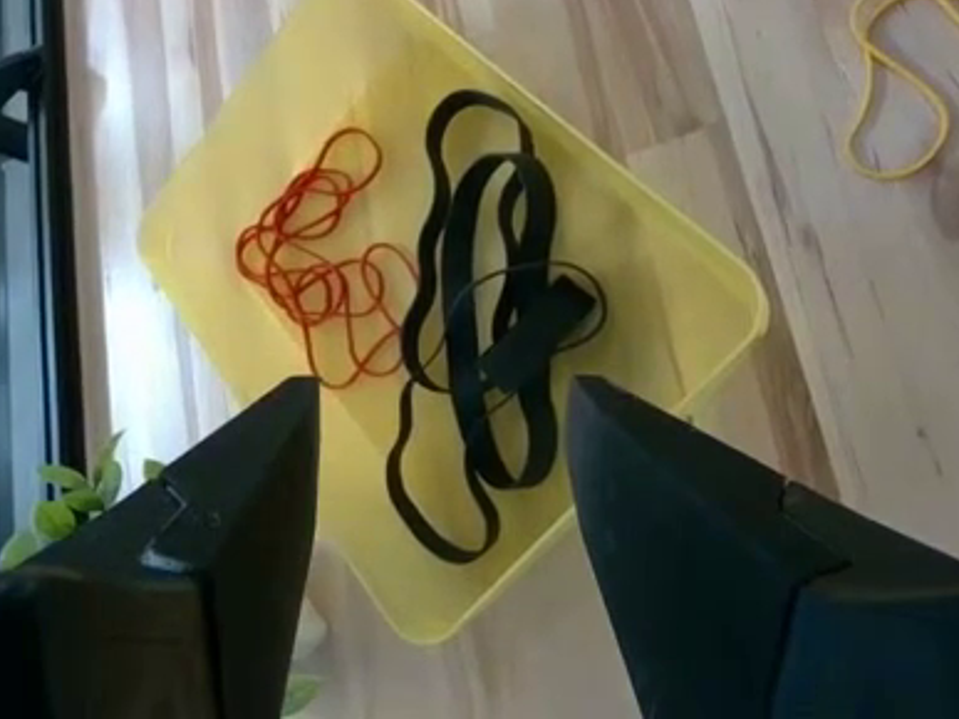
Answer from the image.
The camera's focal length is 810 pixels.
Moving forward 500 mm along where it's aimed, does the hand stay short of the shallow translucent yellow plastic bin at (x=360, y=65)? (yes/no)
No.
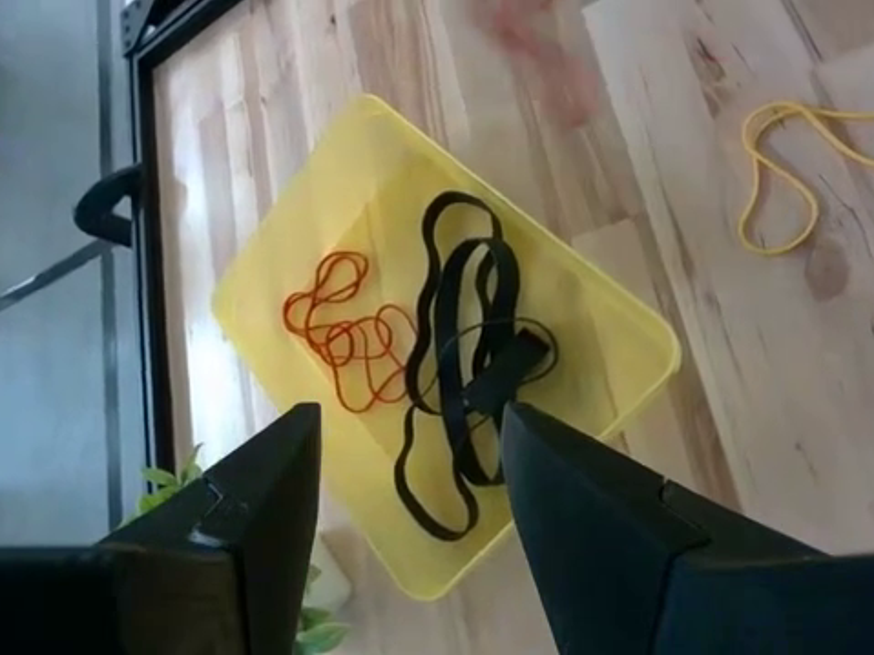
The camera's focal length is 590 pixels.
Moving forward 180 mm along where it's aimed, does the hand stay short of the shallow translucent yellow plastic bin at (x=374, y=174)? (yes/no)
Yes.
